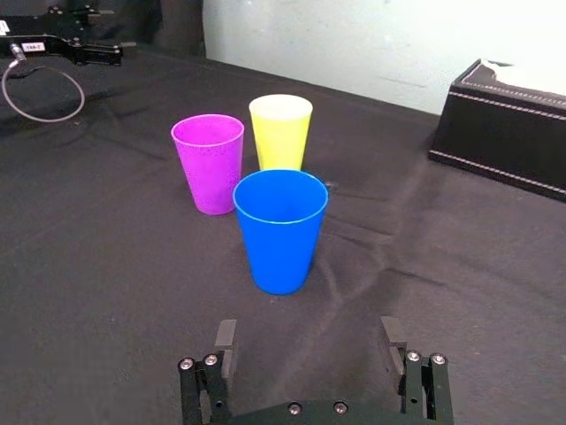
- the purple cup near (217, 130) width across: 0.051 meters.
